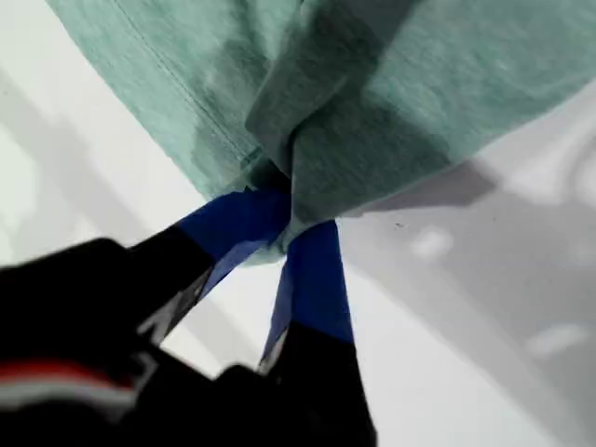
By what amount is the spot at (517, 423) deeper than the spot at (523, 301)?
2.3 cm
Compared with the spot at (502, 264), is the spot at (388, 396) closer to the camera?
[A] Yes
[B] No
B
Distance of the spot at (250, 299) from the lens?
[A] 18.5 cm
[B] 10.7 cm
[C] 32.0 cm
A
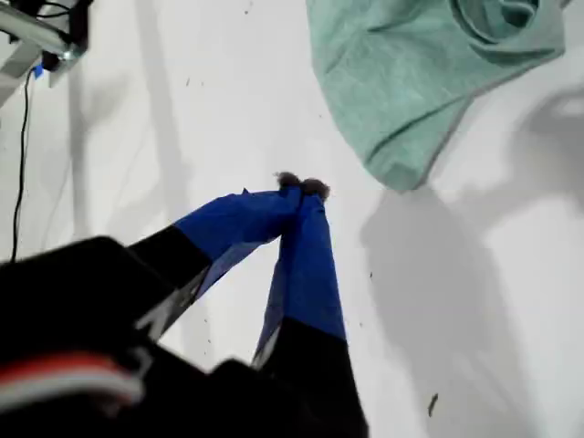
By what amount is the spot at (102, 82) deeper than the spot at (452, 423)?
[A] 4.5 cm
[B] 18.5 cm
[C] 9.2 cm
B
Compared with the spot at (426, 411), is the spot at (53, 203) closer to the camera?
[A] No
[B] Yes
A
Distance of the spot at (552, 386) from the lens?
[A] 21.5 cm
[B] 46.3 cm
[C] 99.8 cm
A
